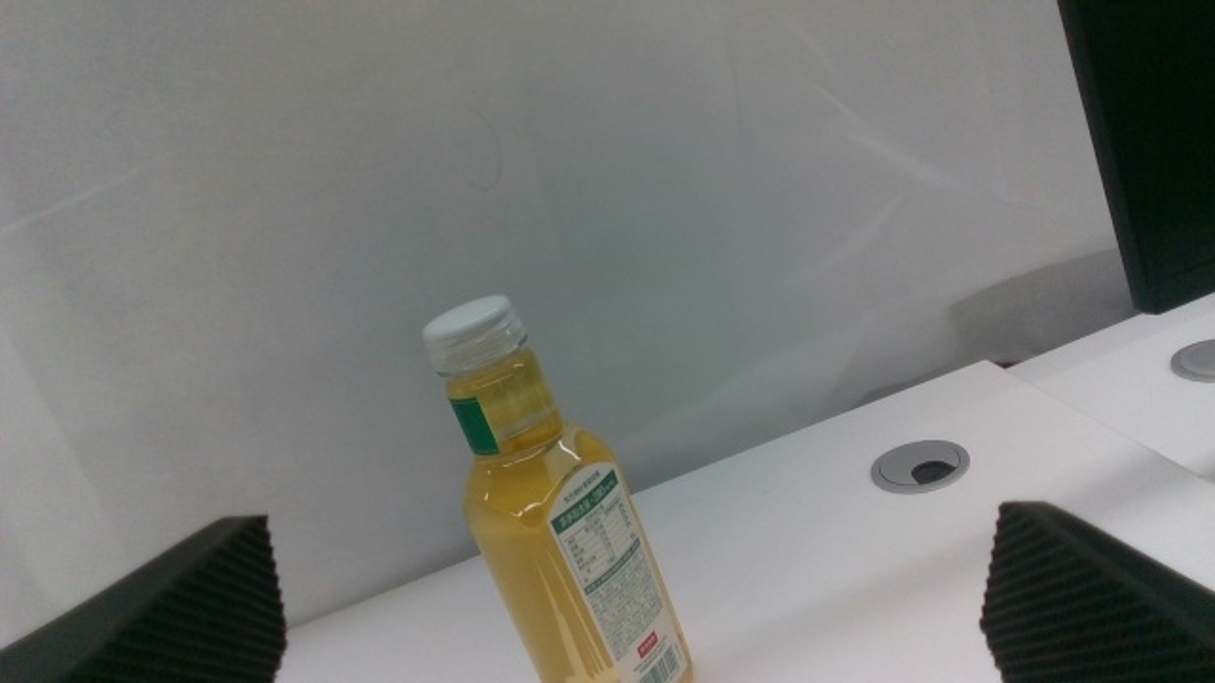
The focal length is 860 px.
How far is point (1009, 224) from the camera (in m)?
0.642
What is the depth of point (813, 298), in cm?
62.1
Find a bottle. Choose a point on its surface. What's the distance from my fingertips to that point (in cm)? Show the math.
Where the fingertips would meet: at (647, 577), depth ~ 11.9 cm
Bottle: at (551, 513), depth ~ 34.4 cm
Forward = object depth - fingertip depth = 34.4 - 11.9 = 22.5 cm
Right of the fingertips ~ -2.5 cm
Down from the fingertips ~ 3.5 cm
Distance = sqrt(forward**2 + right**2 + down**2) = sqrt(22.5**2 + (-2.5)**2 + 3.5**2) = 22.9 cm
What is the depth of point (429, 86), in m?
0.526
